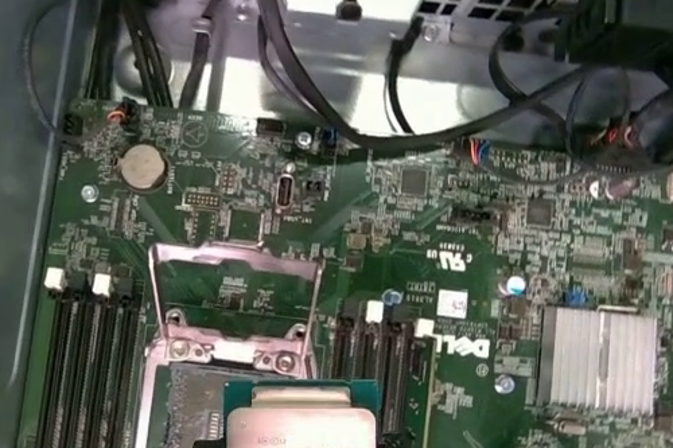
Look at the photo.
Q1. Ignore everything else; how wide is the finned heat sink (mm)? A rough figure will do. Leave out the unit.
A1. 47

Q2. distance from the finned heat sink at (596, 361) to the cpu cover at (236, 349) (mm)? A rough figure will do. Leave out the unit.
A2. 154

